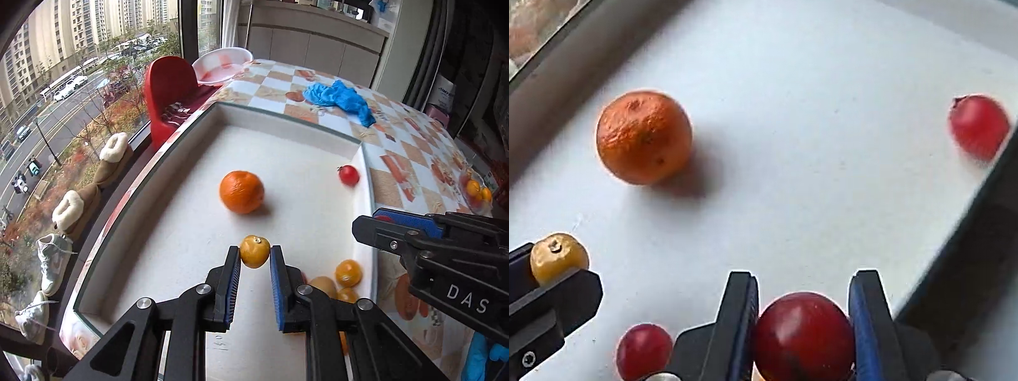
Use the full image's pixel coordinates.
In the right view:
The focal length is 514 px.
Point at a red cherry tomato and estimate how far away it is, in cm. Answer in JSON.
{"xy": [978, 125], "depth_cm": 17.7}
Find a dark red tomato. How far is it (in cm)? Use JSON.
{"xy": [803, 343], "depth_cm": 10.2}
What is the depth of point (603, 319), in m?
0.185
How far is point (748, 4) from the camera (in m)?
0.259
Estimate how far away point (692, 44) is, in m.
0.251
